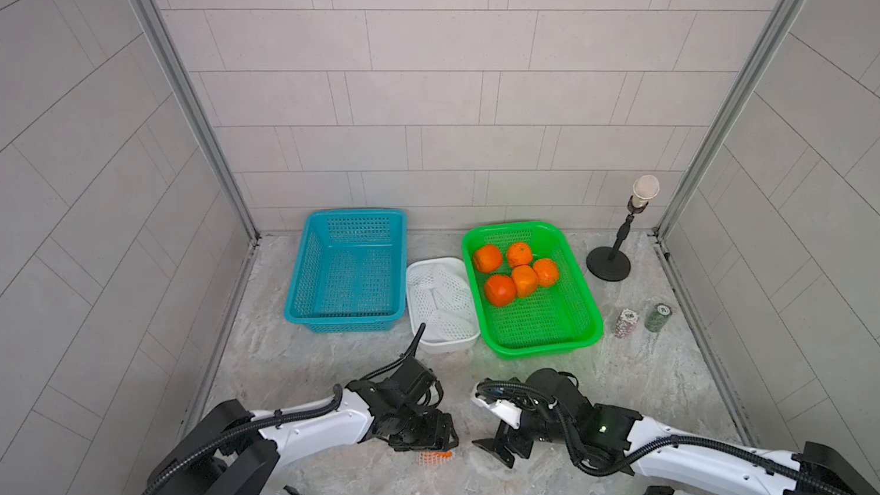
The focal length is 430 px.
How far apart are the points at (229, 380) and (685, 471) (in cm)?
85.3
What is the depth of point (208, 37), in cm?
85.8
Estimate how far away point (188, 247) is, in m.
0.959
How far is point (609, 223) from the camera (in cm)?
125.1
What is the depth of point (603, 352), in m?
0.983
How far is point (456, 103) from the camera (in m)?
0.968
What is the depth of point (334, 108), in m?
0.979
